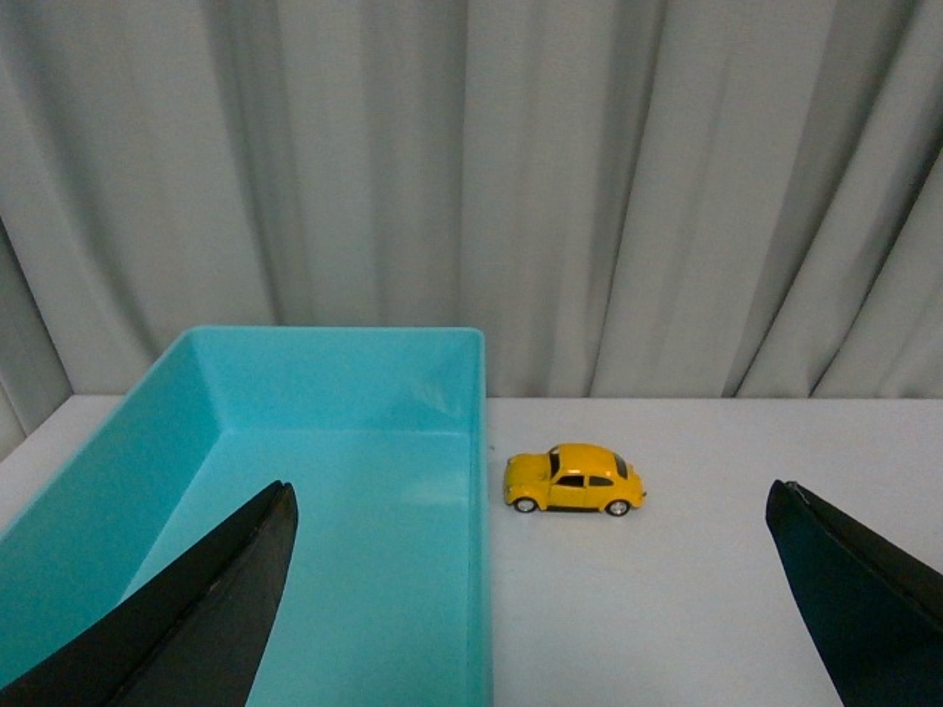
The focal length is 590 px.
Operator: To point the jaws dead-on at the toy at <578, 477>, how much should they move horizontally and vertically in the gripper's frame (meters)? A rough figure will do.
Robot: right 0.07 m, down 0.22 m
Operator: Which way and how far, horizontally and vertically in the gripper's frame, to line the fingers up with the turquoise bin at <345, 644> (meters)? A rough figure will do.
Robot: left 0.08 m, down 0.25 m
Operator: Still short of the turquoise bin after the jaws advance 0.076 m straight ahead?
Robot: yep
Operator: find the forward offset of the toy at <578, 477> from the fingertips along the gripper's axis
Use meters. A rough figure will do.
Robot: 0.25 m
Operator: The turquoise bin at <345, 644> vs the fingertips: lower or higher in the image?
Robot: lower
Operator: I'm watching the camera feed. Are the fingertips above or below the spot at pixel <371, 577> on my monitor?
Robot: above
